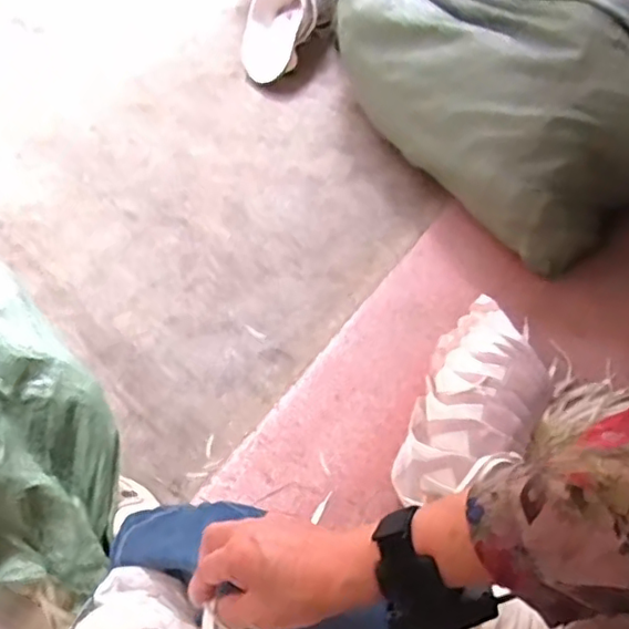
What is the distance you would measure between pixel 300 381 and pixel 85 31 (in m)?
1.167

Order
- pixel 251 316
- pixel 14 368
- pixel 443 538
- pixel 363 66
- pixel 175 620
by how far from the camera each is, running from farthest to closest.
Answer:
pixel 363 66, pixel 251 316, pixel 14 368, pixel 175 620, pixel 443 538

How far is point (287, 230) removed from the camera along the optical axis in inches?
50.57

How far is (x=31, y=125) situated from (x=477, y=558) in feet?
4.587

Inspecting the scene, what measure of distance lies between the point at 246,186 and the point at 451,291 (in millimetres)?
461

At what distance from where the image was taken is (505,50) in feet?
3.656

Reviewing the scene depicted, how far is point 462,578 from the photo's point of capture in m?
0.356

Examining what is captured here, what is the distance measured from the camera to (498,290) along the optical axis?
3.912 feet

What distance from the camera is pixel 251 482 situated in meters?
0.940

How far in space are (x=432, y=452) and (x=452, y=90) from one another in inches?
25.00

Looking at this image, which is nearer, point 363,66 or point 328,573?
point 328,573

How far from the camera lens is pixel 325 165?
1.395 meters

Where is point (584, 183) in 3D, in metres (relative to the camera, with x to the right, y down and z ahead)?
(0.467, -0.226, 1.130)

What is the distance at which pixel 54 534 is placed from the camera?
77.3 centimetres

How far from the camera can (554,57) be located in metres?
1.085

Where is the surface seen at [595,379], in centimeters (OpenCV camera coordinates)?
(49.7, 11.4, 113.3)

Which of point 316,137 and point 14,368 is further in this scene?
point 316,137

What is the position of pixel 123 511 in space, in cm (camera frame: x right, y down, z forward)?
(-24.3, 25.3, 85.9)

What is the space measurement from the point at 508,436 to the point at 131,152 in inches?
38.87

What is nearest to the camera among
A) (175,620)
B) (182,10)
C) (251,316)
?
(175,620)

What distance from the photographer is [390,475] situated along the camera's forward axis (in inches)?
37.13

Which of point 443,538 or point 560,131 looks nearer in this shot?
point 443,538

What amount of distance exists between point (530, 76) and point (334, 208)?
434 mm
